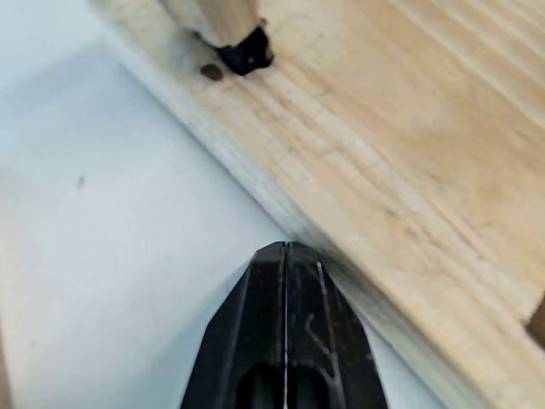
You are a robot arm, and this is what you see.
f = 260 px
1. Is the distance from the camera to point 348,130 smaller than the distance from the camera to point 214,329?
No.
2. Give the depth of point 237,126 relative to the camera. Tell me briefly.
It's about 8.8 cm away.
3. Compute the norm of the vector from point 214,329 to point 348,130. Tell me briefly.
I'd say 7.4 cm.
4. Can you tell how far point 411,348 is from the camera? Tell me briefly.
Roughly 7.9 cm from the viewpoint.
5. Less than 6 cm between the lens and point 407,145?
No.
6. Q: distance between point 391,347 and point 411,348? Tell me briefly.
The distance is about 0.7 cm.
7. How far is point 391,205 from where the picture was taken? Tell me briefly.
Close to 7.9 cm.
